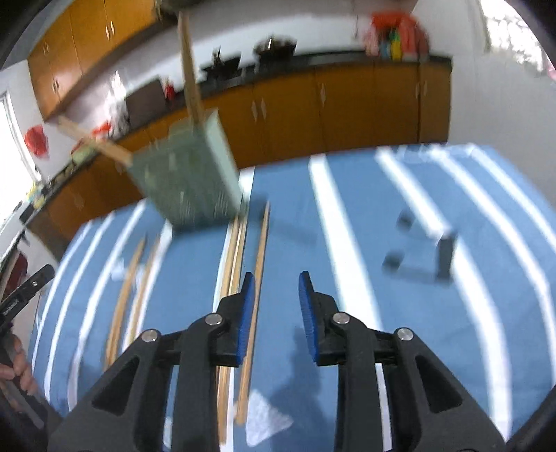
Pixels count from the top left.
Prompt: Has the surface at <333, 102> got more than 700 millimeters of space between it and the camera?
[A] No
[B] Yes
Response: [B] Yes

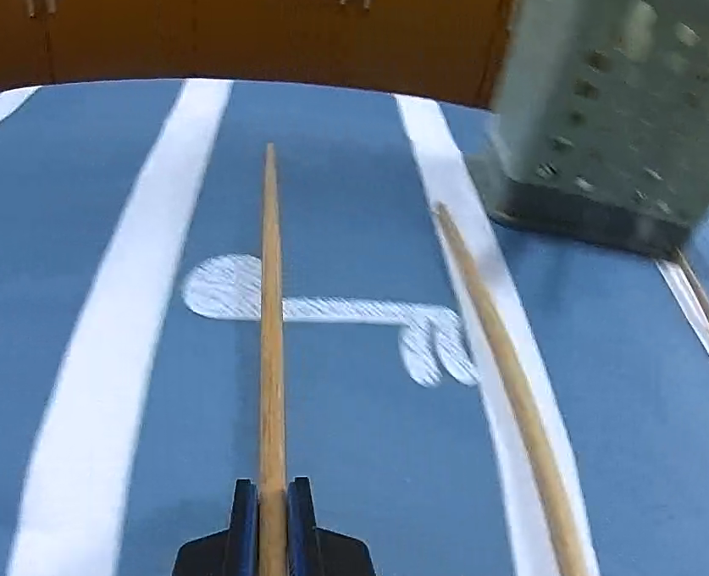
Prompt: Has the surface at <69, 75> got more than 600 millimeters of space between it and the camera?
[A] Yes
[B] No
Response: [A] Yes

